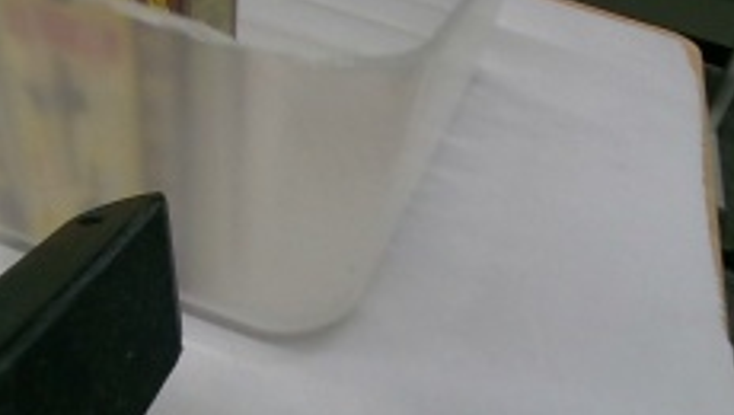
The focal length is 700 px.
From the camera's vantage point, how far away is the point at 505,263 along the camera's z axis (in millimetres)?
238

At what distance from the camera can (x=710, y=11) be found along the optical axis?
1.560m

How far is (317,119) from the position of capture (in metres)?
0.137

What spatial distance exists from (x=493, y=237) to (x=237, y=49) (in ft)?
0.470

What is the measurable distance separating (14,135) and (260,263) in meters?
0.065

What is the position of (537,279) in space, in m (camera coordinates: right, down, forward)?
(0.058, 0.024, 0.234)

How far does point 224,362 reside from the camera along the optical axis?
0.616 feet

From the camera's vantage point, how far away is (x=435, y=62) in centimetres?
14.7

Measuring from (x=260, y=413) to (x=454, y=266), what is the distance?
0.084 m

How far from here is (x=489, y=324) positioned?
0.706 ft

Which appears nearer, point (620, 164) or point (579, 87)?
point (620, 164)

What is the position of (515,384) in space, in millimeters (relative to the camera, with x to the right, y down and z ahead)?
(43, 51, 199)

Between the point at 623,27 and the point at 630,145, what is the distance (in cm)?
15.7

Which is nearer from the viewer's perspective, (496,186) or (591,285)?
(591,285)

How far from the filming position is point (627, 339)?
0.720 feet

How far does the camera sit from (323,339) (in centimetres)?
19.9

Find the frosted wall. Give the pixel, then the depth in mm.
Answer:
(138, 145), 155 mm

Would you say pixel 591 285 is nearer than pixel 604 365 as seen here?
No
